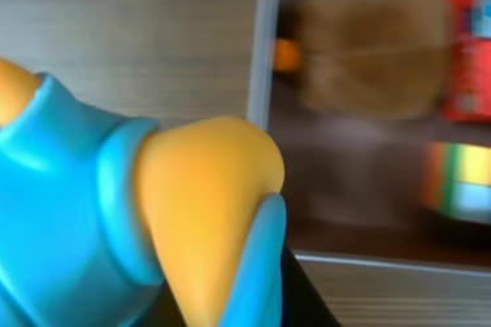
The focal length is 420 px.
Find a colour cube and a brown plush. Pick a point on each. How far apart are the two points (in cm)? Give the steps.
Colour cube: pixel (482, 179), depth ≈ 26.7 cm
Brown plush: pixel (376, 36), depth ≈ 24.8 cm
Gap in the image plane ≈ 11.5 cm
Depth gap = 26.7 - 24.8 = 1.9 cm
Straight-line distance = √(gap in the image plane² + depth gap²) = √(11.5² + 1.9²) = 11.7 cm
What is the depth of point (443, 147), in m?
0.297
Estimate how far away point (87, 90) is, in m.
0.329
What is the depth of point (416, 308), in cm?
31.5
